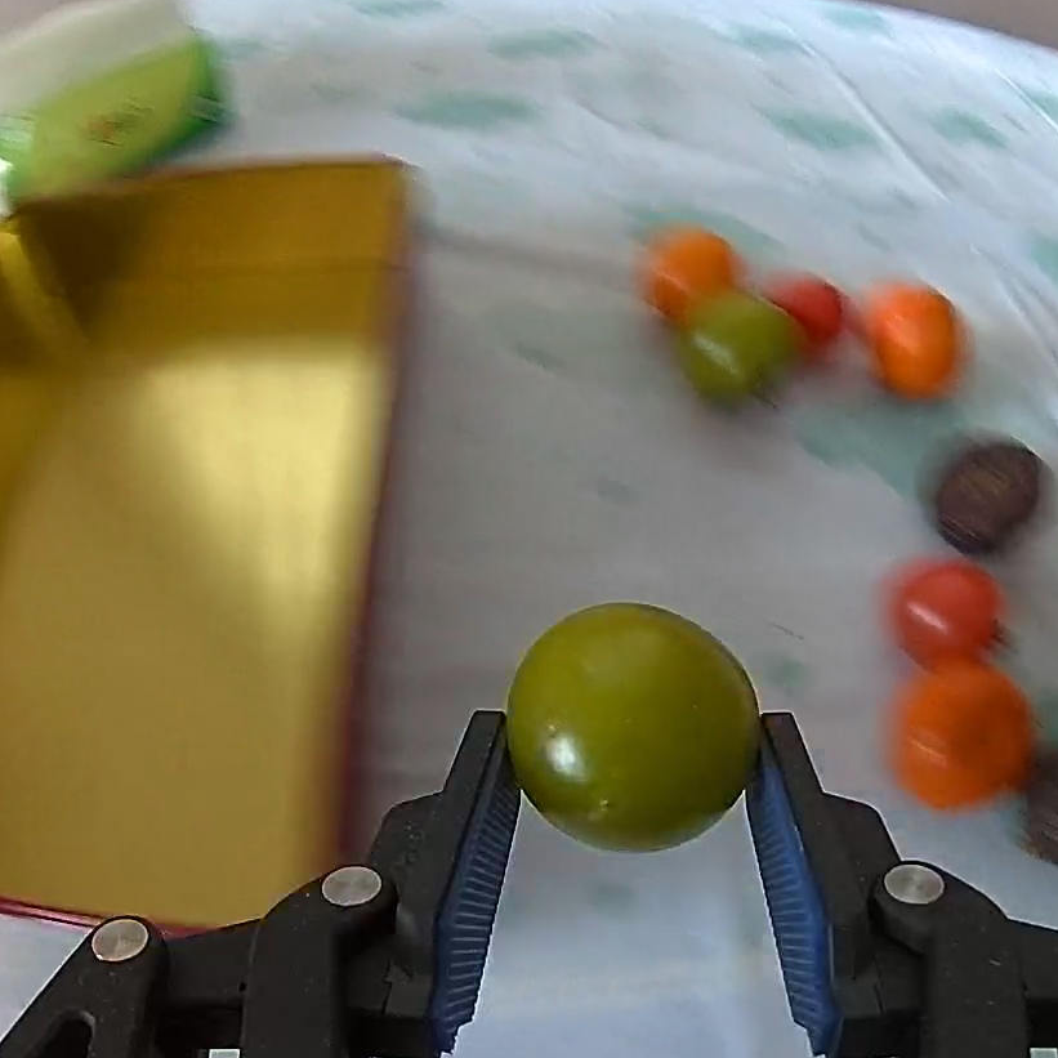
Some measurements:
<question>Tell me the width of the green fruit near (635, 717) in the real world.</question>
<answer>3.5 centimeters</answer>
